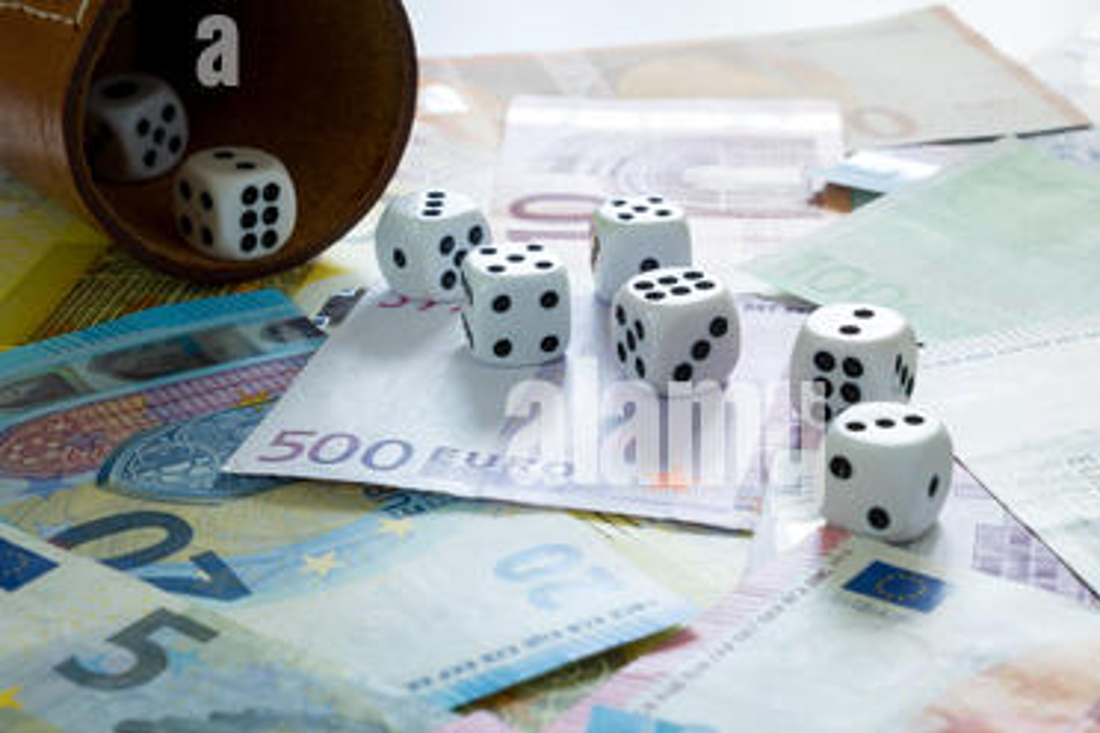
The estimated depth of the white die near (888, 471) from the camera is 34.5 cm.
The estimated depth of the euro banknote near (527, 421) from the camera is 38.5 cm.
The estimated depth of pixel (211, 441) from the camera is 38.1 cm.
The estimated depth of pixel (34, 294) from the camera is 42.8 cm.
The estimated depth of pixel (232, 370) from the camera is 40.1 cm.
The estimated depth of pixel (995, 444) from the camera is 37.6 cm.
